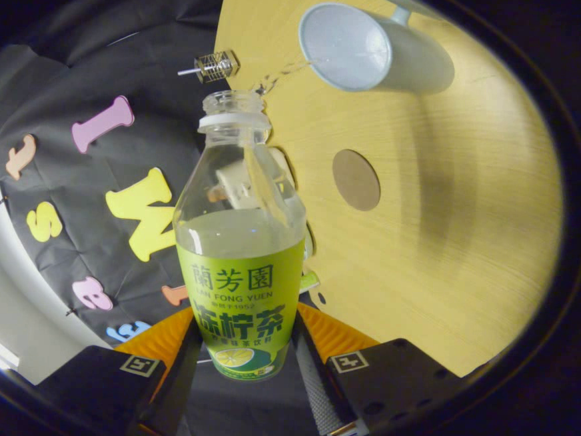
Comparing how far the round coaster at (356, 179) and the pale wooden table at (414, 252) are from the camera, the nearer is the pale wooden table.
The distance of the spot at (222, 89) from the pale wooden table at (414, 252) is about 79 centimeters.
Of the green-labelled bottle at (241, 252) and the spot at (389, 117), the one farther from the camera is the spot at (389, 117).
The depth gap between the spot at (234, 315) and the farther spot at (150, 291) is 67 centimeters.
